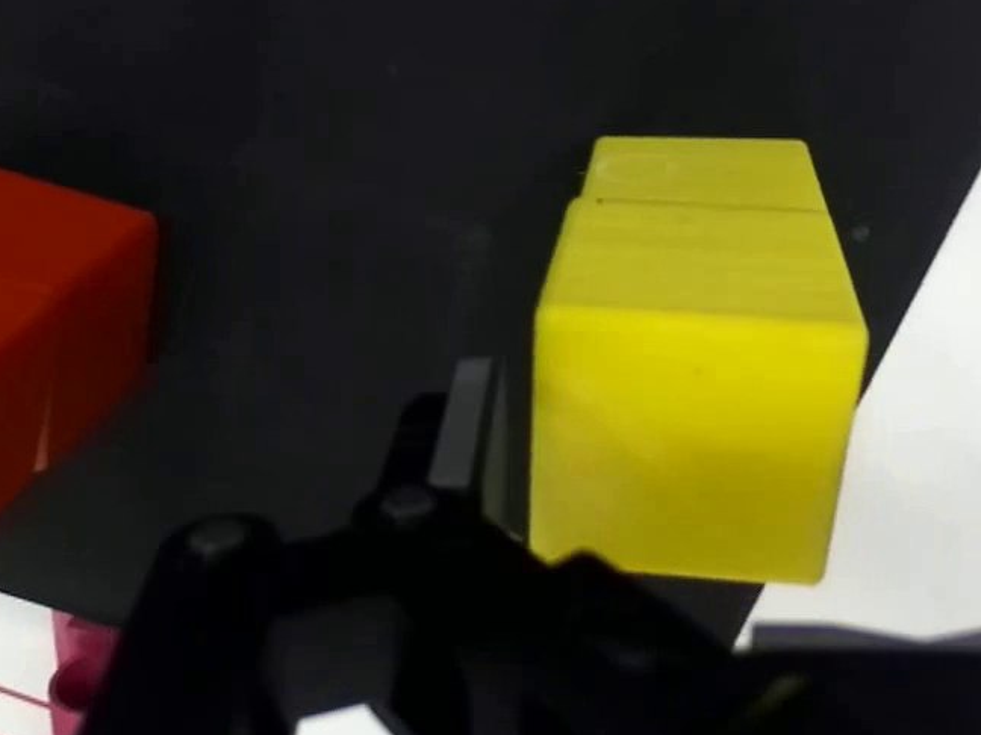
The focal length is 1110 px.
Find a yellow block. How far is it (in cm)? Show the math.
Position in the image: (698, 321)
Opposite edges: (534, 347), (861, 366)
Size in pixels = √((861 − 534)² + (366 − 347)²) = 328 px
True size ≈ 5.0 cm
Distance = focal length × true size / size in pixels = 1110 × 5.0 / 328 = 16.9 cm
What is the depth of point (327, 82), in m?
0.271
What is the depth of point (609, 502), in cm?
18.1
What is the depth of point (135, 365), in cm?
29.5
